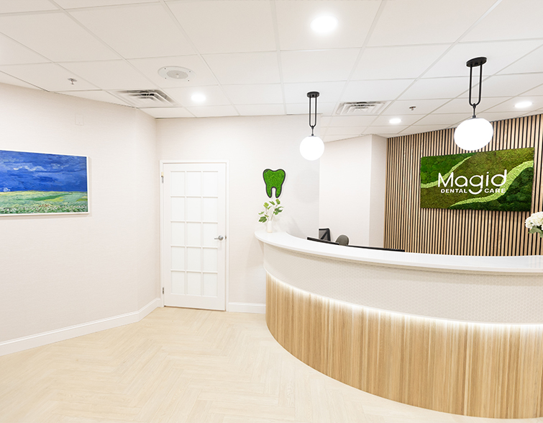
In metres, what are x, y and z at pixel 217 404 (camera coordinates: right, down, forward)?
(-0.44, 1.58, 2.25)

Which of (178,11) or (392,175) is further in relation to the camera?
(392,175)

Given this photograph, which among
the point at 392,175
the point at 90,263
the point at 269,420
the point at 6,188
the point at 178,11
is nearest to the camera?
the point at 178,11

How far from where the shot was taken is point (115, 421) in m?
2.06

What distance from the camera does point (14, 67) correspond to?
247 centimetres

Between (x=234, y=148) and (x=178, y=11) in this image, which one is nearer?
(x=178, y=11)

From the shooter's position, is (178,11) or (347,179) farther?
(347,179)

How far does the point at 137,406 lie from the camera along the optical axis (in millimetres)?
2217

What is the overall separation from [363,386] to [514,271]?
4.97ft

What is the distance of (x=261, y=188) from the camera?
3955mm

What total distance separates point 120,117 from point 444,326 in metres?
4.18

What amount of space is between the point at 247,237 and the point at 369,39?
9.17 ft

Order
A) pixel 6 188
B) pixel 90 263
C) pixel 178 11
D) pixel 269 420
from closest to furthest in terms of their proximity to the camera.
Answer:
pixel 178 11 < pixel 269 420 < pixel 6 188 < pixel 90 263

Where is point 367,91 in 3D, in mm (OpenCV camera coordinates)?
(1049, -1307, 2977)

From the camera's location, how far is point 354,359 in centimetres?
245

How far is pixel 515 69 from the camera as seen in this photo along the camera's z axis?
7.97 ft

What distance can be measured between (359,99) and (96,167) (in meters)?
3.33

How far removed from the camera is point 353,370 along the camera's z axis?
2455mm

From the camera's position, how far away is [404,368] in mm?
2260

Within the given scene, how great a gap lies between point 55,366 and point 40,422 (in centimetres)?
79

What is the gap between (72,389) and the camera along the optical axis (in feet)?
7.86

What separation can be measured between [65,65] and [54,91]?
34.0 inches

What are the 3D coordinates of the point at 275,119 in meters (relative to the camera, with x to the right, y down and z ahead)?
(0.05, -1.30, 3.88)
